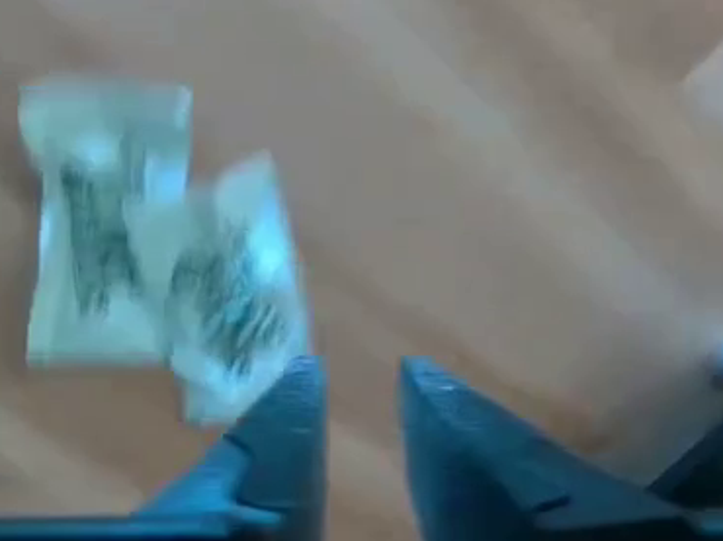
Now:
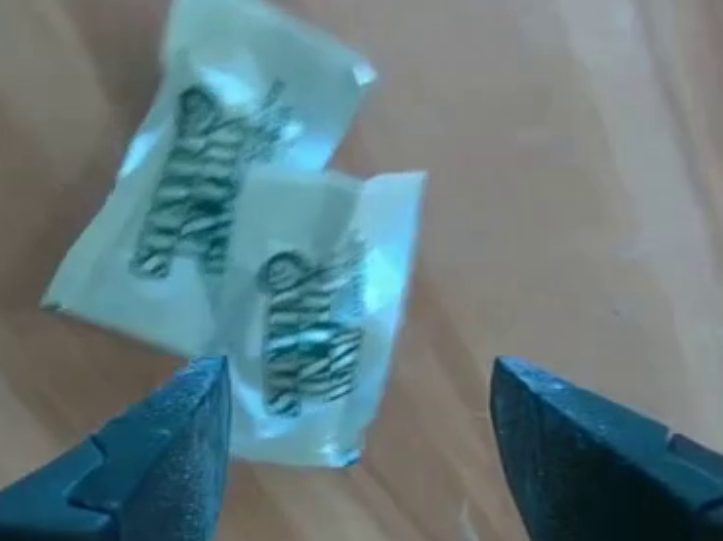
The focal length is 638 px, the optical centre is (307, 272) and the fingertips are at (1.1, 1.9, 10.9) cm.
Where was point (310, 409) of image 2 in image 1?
[258, 363]
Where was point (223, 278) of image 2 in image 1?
[148, 295]
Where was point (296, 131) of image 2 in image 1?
[154, 162]
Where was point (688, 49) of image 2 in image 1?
out of view
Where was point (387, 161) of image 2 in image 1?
[230, 154]
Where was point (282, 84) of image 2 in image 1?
[131, 131]
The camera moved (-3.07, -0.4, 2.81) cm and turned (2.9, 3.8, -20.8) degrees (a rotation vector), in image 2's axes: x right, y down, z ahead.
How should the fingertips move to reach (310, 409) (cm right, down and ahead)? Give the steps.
Same point in image 1: (258, 363)
Lens distortion: small
Corrected for the turn = (258, 363) rotated by (-2.9, -3.8, 20.8) degrees = (180, 365)
Shift in x = 180 - 310 = -130 px
Pixels from centre = 180 - 307 = -127 px
Depth = (focal length * move right - pixels from centre * move ahead) / shift = (638 * (-3.07) - (-127) * 2.81) / (-130) = (-1958.66 - (-356.87)) / (-130) = -1601.79 / (-130) = 12.3 cm
Right of the camera = (x - centre x) * depth / focal length = (310 - 307) * 12.3 / 638 = 0.1 cm
Down from the camera = (y - centre y) * depth / focal length = (409 - 272) * 12.3 / 638 = 2.6 cm
From the fingertips = (right, down, depth) - fingertips = (0.1, 2.6, 12.3) - (1.1, 1.9, 10.9) = (-1.0, 0.7, 1.4) cm
Between the fingers? maybe
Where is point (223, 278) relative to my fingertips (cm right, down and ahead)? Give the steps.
Same point in image 1: (148, 295)
Lens distortion: small
Corrected for the turn = (148, 295) rotated by (-2.9, -3.8, 20.8) degrees = (99, 261)
Shift in x = 99 - 223 = -124 px
Pixels from centre = 99 - 307 = -208 px
Depth = (focal length * move right - pixels from centre * move ahead) / shift = (638 * (-3.07) - (-208) * 2.81) / (-124) = (-1958.66 - (-584.48)) / (-124) = -1374.18 / (-124) = 11.1 cm
Right of the camera = (x - centre x) * depth / focal length = (223 - 307) * 11.1 / 638 = -1.5 cm
Down from the camera = (y - centre y) * depth / focal length = (278 - 272) * 11.1 / 638 = 0.1 cm
From the fingertips = (right, down, depth) - fingertips = (-1.5, 0.1, 11.1) - (1.1, 1.9, 10.9) = (-2.6, -1.8, 0.2) cm
Between the fingers? maybe
